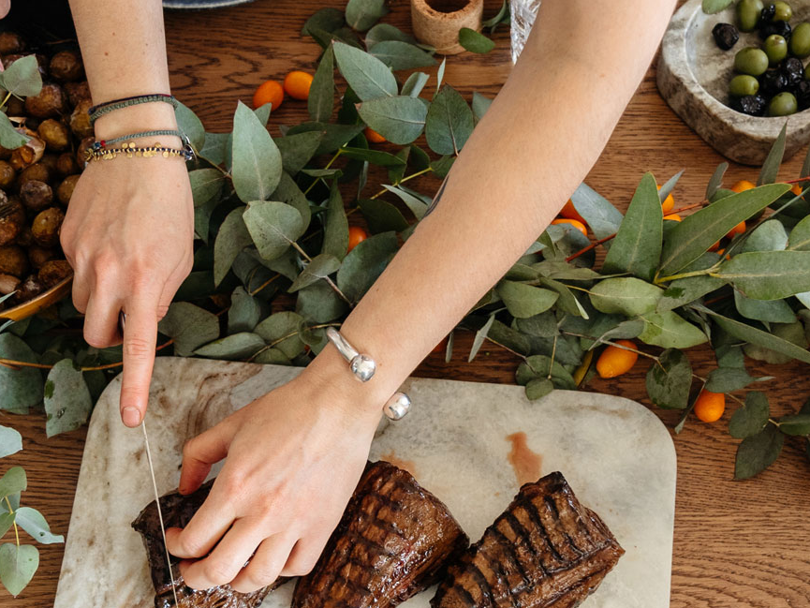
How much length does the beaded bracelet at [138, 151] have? 2.5 inches.
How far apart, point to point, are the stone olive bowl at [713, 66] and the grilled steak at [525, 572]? 13.5 inches.
